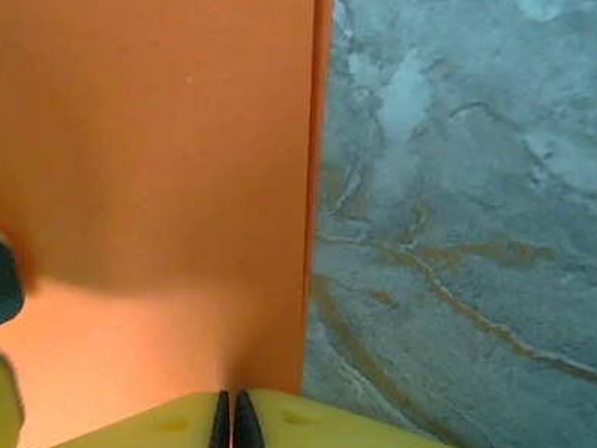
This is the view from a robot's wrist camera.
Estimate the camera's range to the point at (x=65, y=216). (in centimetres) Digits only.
9.7

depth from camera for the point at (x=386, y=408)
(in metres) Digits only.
0.081

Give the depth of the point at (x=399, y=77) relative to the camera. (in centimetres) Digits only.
6.7

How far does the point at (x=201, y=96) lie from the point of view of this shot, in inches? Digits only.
3.1

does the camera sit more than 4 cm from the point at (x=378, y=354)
Yep

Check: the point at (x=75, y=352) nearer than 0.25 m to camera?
Yep

